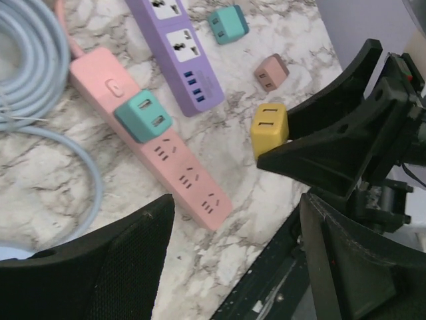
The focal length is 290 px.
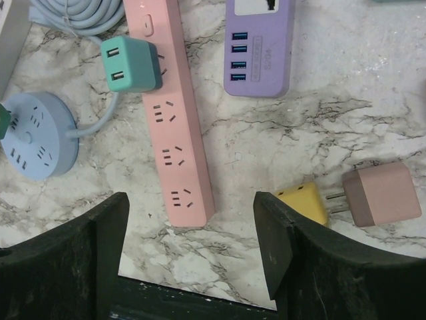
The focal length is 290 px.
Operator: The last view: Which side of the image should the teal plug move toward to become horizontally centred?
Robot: right
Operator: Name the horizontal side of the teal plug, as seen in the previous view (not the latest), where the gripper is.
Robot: right
